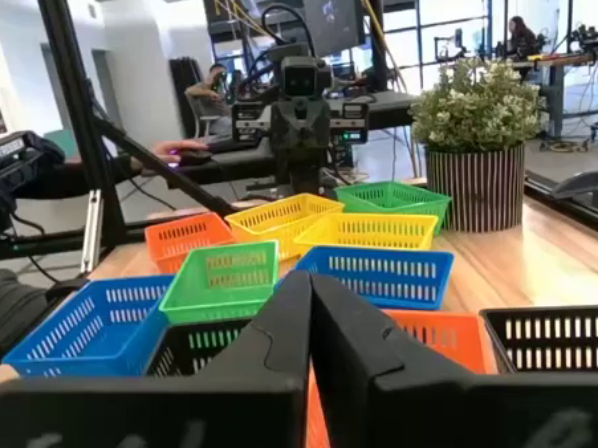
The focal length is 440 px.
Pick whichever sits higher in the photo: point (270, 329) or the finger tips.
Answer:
The finger tips are higher in the photo.
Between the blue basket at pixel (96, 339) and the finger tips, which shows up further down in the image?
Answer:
The blue basket at pixel (96, 339) is further down in the image.
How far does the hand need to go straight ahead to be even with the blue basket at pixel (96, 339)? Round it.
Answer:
Around 30 centimetres forward.
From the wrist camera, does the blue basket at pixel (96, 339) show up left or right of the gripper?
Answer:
That's left.
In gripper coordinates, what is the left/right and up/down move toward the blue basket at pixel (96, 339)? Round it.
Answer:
You'd move 21 centimetres left and 25 centimetres down.
